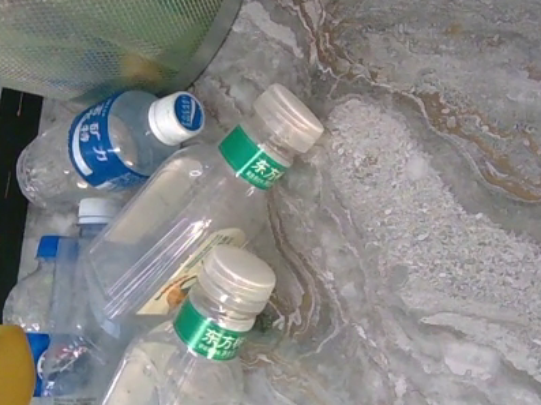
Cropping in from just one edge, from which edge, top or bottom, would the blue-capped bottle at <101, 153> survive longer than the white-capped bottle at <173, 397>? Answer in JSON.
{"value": "bottom"}
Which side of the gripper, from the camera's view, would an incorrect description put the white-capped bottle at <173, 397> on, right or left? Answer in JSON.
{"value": "right"}
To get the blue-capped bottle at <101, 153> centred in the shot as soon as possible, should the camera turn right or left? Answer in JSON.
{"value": "left"}
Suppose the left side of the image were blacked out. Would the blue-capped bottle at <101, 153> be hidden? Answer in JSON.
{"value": "yes"}
